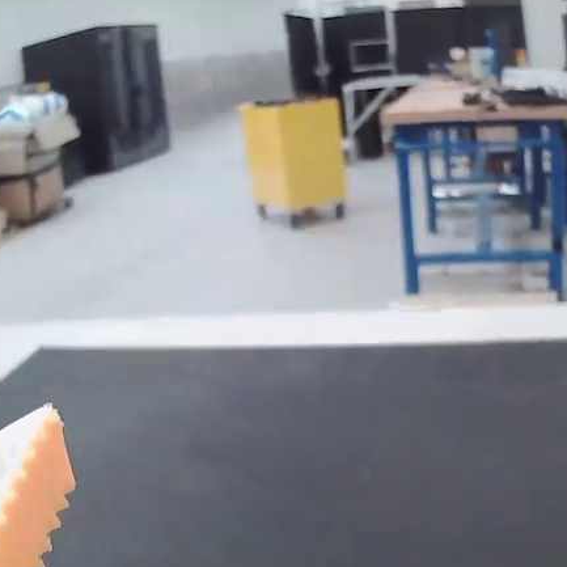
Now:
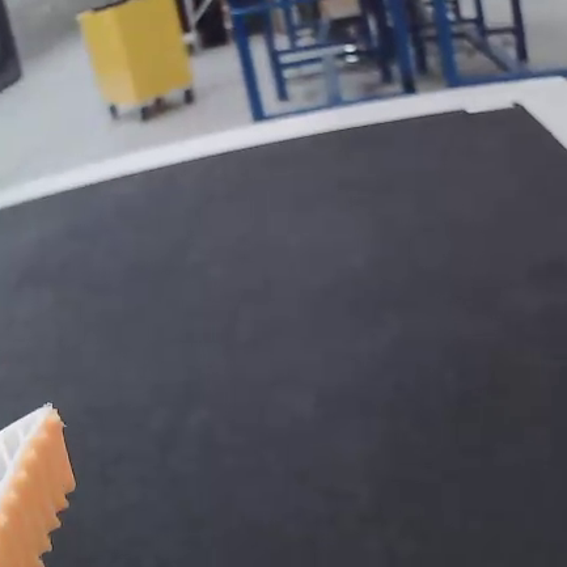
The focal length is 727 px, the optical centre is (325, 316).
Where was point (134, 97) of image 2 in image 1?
[285, 202]
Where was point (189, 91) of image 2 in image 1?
[341, 205]
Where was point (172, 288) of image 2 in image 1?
[339, 503]
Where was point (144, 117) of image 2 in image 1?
[293, 224]
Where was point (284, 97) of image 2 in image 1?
[435, 230]
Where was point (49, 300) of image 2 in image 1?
[215, 481]
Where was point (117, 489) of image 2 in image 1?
out of view
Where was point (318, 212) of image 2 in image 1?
[480, 445]
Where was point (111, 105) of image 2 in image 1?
[261, 204]
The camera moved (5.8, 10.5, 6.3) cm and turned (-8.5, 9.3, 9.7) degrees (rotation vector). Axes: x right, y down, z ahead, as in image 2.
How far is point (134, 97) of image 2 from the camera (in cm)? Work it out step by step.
Same point in image 1: (285, 202)
Lens distortion: too large to triangulate
Depth ≈ 388.3 cm
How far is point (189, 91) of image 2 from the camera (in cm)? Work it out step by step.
Same point in image 1: (341, 205)
Lens distortion: too large to triangulate
Depth ≈ 418.4 cm
